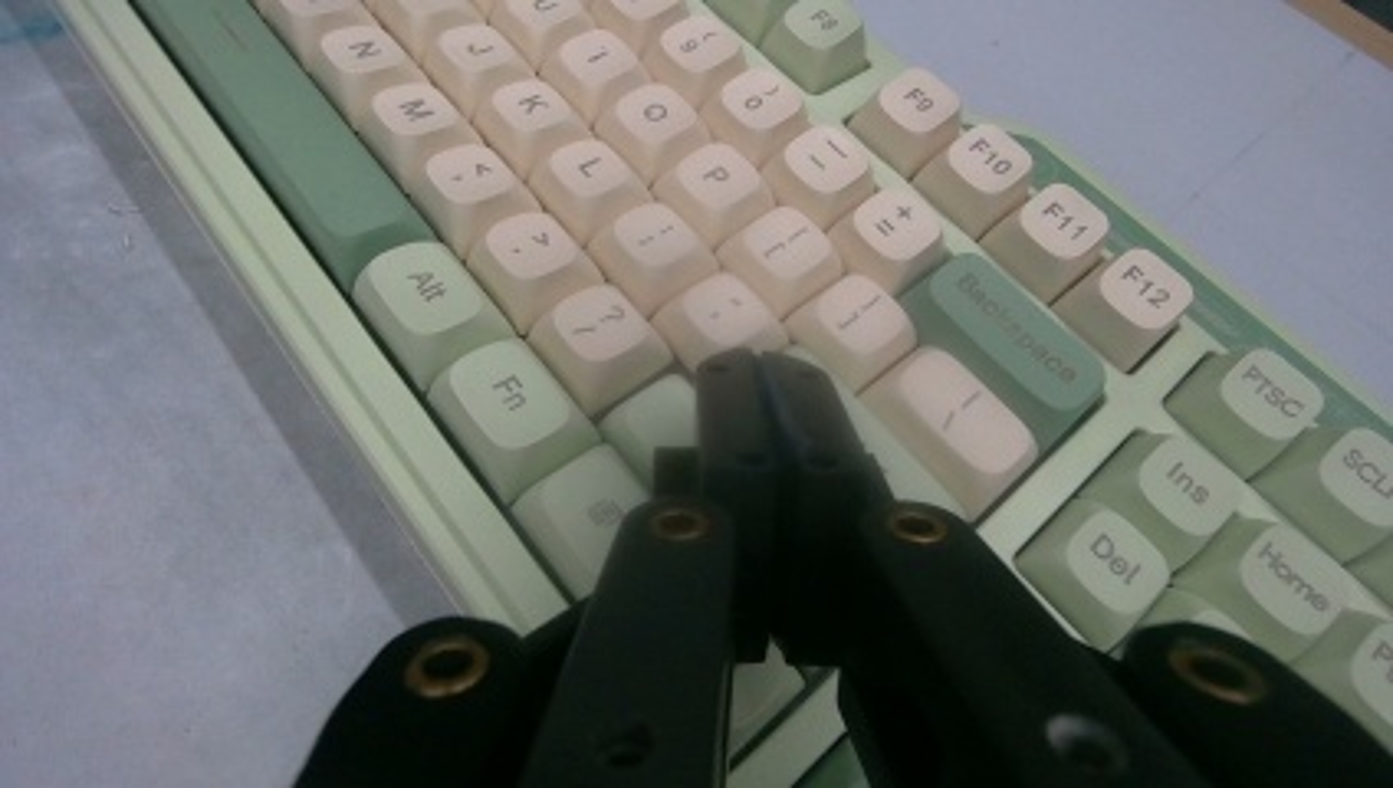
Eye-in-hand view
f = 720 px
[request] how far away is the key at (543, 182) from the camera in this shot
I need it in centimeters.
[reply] about 13.0cm
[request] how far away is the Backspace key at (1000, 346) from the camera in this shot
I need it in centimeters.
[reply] about 12.2cm
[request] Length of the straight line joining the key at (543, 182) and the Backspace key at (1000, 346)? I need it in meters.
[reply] about 0.086m
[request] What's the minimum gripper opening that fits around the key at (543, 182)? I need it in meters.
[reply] about 0.016m
